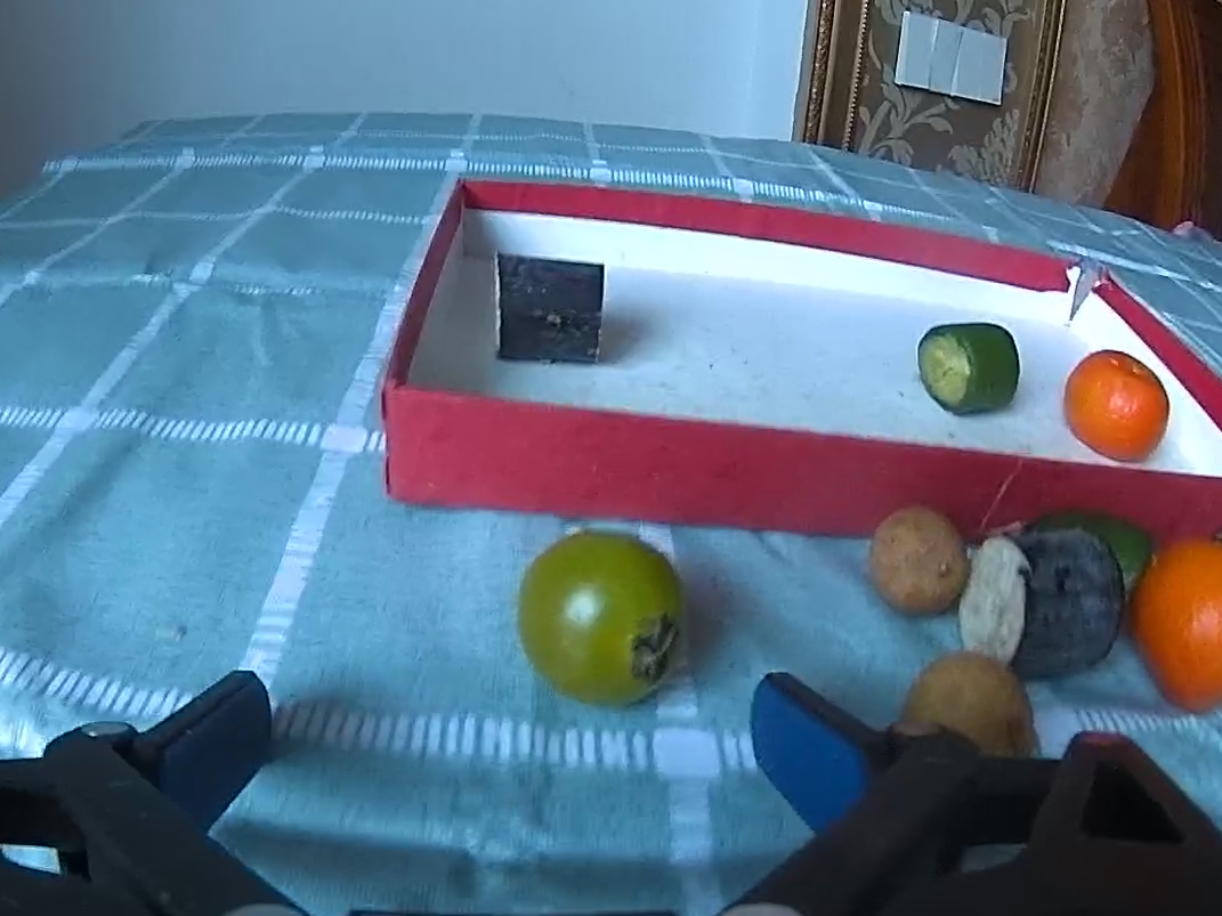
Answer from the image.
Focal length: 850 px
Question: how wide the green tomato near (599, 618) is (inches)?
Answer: about 1.2 inches

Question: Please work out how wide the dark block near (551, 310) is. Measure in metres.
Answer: about 0.033 metres

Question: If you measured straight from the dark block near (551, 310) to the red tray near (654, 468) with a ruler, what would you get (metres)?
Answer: about 0.080 metres

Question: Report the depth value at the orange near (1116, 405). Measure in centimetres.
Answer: about 25.2 centimetres

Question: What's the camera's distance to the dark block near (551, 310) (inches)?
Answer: about 10.4 inches

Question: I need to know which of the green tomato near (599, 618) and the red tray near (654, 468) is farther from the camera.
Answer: the red tray

